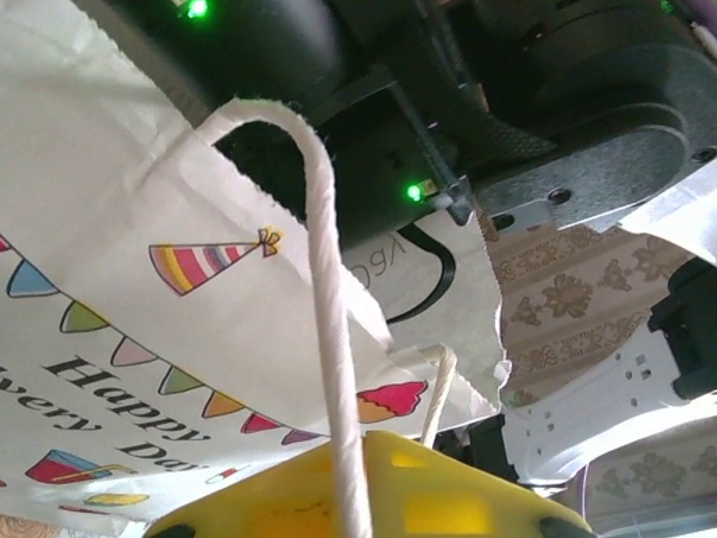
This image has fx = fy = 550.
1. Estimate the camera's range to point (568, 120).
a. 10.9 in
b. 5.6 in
b
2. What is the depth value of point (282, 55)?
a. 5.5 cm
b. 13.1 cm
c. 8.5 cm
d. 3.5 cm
b
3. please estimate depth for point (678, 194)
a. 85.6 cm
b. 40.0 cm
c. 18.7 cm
c
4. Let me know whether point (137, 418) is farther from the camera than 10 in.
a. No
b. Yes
a
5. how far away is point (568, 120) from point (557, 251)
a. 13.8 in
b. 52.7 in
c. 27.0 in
c
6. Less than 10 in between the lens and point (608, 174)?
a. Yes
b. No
a
